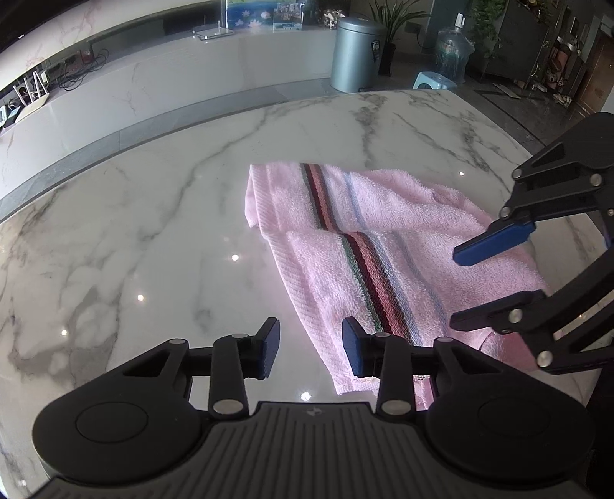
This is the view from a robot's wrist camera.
Operator: Point to the worktop, then give the depth in inches.
Robot: [153, 230], 10 in
Operator: camera to pixel [228, 162] distance pls
Report lengths in inches. Round it.
Robot: 12 in
Operator: From the camera, how far is pixel [434, 32] in inches? Round it.
Robot: 64 in
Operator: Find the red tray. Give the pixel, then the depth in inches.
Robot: no red tray visible
